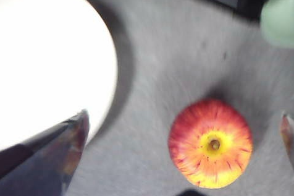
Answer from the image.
Measured from the fingertips, the apple at (210, 143) is 9.4 cm away.
